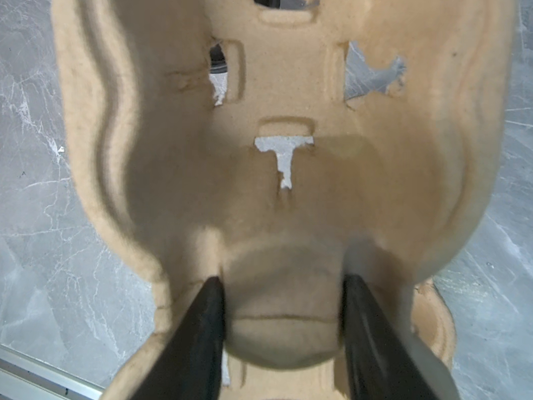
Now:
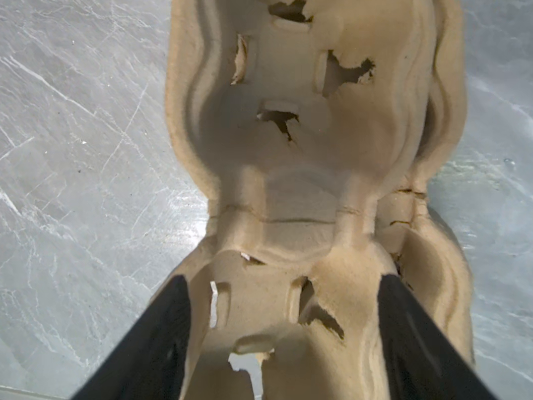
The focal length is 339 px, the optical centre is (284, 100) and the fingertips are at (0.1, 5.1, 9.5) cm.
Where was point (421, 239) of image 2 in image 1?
[425, 301]
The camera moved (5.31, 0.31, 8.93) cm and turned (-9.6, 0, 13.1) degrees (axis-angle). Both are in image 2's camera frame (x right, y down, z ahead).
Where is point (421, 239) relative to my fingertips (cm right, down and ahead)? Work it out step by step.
Same point in image 1: (425, 301)
Lens distortion: small, but non-square pixels can throw off triangulation
Estimated depth ~ 14.9 cm
Right of the camera ~ 6.0 cm
Down from the camera ~ 5.7 cm
Offset = (right, down, depth) - fingertips = (6.0, 5.7, 14.9) - (0.1, 5.1, 9.5) = (5.9, 0.6, 5.4) cm
Between the fingers? no
